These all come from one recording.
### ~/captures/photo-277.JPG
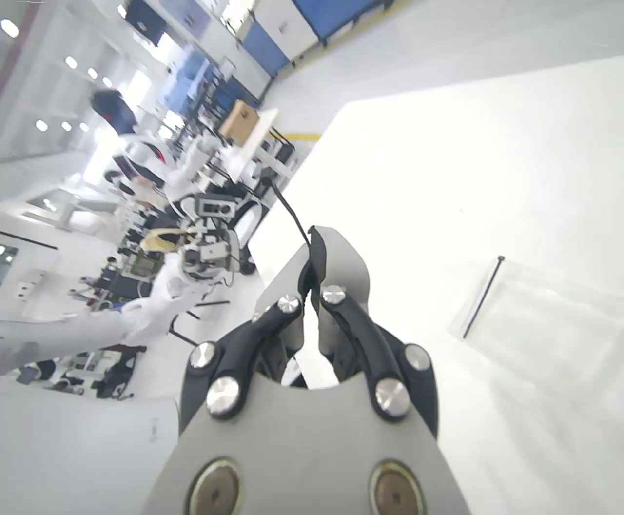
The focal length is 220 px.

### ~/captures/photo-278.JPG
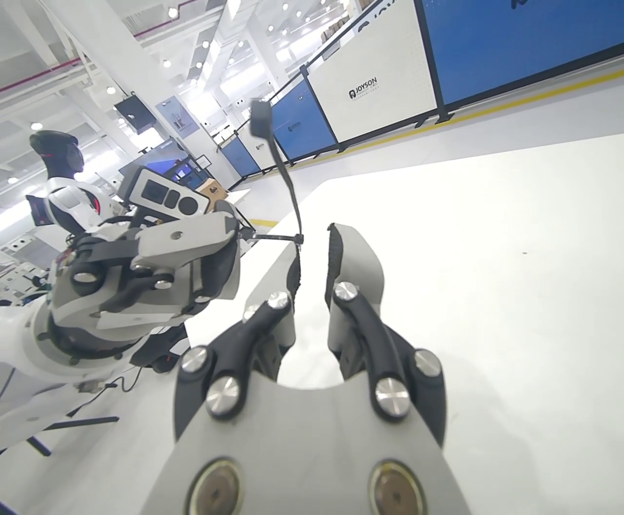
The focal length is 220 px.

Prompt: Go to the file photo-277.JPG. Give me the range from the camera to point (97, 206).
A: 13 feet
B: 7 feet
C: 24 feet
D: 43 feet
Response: A: 13 feet

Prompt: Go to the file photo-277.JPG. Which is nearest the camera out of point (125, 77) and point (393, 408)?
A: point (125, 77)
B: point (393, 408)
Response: B: point (393, 408)

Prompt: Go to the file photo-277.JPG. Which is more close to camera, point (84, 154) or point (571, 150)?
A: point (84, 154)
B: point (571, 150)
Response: B: point (571, 150)

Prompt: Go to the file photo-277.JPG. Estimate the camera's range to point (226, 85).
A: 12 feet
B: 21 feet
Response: A: 12 feet

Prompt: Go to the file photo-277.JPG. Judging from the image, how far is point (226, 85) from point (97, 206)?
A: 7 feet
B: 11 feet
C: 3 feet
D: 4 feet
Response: B: 11 feet

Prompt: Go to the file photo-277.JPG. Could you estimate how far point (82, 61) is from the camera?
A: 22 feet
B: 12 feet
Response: B: 12 feet

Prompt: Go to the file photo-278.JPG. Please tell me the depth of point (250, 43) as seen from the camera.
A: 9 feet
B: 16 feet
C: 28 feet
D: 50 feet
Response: B: 16 feet

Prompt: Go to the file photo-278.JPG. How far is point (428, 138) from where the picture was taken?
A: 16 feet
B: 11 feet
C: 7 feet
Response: C: 7 feet

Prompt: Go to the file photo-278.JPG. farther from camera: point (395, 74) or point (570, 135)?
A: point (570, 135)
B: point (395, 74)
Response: B: point (395, 74)

